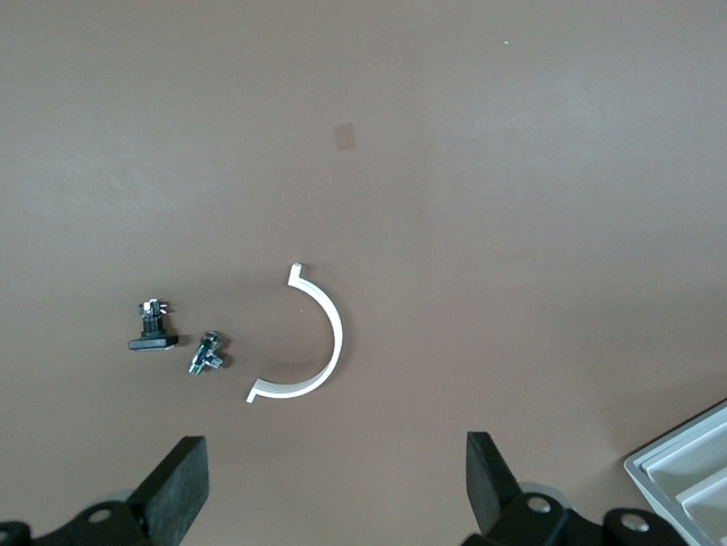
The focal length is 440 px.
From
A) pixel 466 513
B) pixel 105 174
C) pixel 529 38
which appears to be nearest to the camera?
pixel 529 38

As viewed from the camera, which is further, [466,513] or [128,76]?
[466,513]

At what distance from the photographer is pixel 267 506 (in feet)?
2.034

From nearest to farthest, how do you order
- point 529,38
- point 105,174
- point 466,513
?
point 529,38
point 105,174
point 466,513

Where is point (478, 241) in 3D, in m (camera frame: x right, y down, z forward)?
(0.138, -0.045, 0.543)

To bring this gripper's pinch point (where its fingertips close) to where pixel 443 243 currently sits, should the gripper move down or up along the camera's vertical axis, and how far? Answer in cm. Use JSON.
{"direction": "up", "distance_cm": 10.4}

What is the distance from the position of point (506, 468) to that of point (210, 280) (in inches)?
19.93

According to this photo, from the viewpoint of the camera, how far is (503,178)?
52.9 cm

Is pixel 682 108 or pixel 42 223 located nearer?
pixel 682 108

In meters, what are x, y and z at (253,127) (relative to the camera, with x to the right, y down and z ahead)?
(-0.137, -0.181, 0.531)

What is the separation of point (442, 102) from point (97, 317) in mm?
521

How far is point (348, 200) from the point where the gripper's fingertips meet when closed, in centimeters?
40.8

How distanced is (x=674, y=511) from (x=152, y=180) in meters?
0.728

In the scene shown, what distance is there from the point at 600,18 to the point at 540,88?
9.7 cm

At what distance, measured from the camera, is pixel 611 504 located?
597 mm

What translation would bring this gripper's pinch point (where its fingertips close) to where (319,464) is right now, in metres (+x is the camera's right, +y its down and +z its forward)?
(-0.055, 0.195, 0.440)

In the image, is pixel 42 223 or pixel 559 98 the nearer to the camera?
pixel 559 98

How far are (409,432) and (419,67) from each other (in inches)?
18.11

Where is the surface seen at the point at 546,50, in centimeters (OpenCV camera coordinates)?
(20.7, -26.1, 50.3)

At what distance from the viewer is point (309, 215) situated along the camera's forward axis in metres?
0.546

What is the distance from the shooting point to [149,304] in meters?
0.565

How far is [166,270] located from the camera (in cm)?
56.6

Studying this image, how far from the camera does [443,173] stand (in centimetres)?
53.1

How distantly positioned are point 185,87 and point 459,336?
455 millimetres

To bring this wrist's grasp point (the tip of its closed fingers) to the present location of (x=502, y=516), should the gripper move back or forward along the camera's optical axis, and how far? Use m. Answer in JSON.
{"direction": "back", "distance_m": 0.060}

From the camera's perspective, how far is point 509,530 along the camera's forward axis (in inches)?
3.77

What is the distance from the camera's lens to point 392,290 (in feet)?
1.831
